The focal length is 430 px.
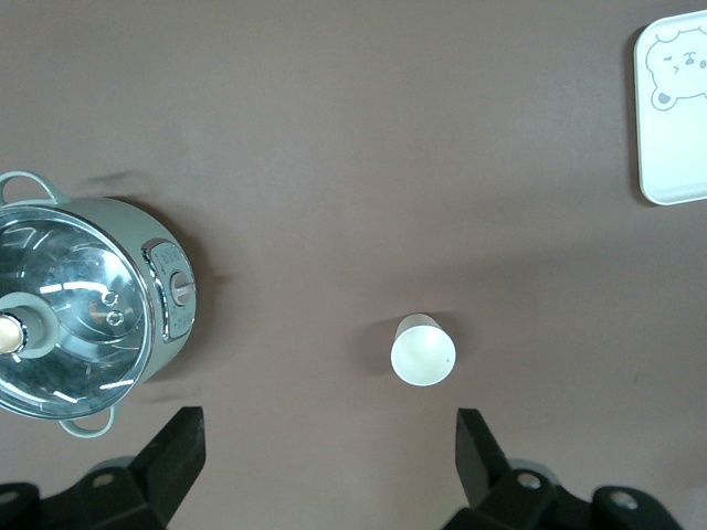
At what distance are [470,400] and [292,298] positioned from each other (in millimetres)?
291

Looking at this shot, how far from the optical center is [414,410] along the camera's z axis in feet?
2.016

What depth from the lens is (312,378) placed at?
60.9cm

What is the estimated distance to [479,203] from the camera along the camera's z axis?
0.558 metres

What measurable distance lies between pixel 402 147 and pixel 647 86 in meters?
0.309

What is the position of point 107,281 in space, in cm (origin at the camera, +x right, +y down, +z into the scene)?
(-29.9, 1.4, 51.0)

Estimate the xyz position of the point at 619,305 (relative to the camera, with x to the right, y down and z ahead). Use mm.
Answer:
(357, 48, 578)

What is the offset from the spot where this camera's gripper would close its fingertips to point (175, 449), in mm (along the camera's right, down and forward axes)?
(-44, -8, -37)

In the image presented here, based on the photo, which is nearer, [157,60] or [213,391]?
[157,60]

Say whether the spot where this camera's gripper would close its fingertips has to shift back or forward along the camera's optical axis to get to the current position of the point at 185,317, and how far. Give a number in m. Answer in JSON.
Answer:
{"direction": "forward", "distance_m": 0.362}

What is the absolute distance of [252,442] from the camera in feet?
2.069

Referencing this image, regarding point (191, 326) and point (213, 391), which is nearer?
point (191, 326)

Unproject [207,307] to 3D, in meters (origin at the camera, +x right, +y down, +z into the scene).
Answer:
(-0.208, 0.052, 0.594)

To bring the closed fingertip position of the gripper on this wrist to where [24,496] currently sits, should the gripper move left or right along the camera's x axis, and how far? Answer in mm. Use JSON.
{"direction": "left", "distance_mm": 66}

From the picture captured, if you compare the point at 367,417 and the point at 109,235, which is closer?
the point at 109,235

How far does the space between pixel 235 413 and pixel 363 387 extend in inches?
7.56

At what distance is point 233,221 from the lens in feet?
1.871

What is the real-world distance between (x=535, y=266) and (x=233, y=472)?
1.737 ft

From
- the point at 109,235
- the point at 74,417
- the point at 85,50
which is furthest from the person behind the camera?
the point at 85,50

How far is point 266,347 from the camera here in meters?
0.602

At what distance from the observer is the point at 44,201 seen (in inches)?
17.97

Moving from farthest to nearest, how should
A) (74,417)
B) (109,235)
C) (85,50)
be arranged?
(85,50) → (74,417) → (109,235)

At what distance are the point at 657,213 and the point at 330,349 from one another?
0.470 m

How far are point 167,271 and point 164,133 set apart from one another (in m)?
0.190

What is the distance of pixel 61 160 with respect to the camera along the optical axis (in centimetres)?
56.0

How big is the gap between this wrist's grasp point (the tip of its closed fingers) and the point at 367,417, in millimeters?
480

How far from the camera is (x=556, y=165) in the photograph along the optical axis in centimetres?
54.6
